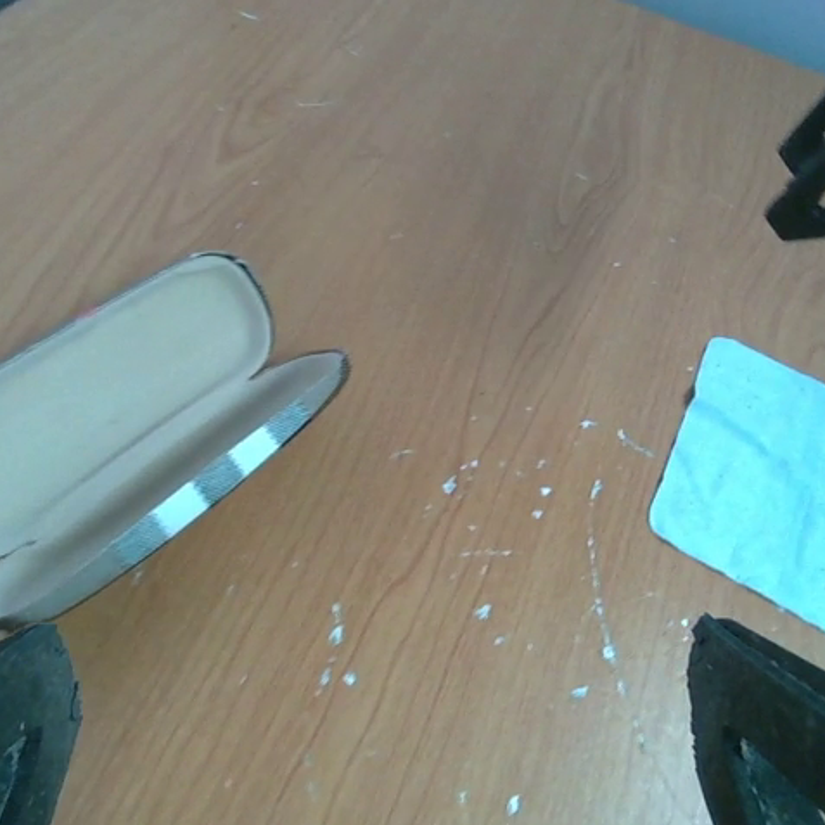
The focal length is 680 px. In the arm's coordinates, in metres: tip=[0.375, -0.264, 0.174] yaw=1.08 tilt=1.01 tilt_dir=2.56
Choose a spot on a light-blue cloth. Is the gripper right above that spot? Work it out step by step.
Light-blue cloth: pixel (794, 485)
Going straight down, the gripper lands at: (307, 775)
Gap right in the picture ≈ 0.226 m
Gap up in the picture ≈ 0.128 m
Picture right, in the arm's axes = (cos(yaw), sin(yaw)) = (cos(1.08), sin(1.08)) = (0.471, 0.882)
Picture up, in the arm's axes = (-sin(yaw), cos(yaw)) = (-0.882, 0.471)
Move = gap right × picture right + gap up × picture up = 0.226 × (0.471, 0.882) + 0.128 × (-0.882, 0.471) = (-0.006, 0.260) m
Goal = tip + move = (0.375, -0.264) + (-0.006, 0.260) = (0.369, -0.004) m
Length of the move = √((-0.006)² + 0.260²) = 0.260 m
Lined up (within 0.02 m)? 0.260 ≥ 0.02, so no
